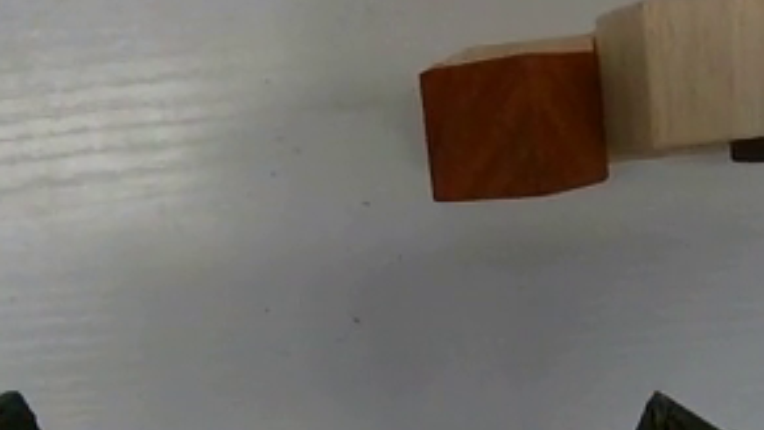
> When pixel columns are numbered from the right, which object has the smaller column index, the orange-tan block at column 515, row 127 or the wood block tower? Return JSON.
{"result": "the wood block tower"}
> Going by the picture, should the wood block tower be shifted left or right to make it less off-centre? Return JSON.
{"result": "left"}
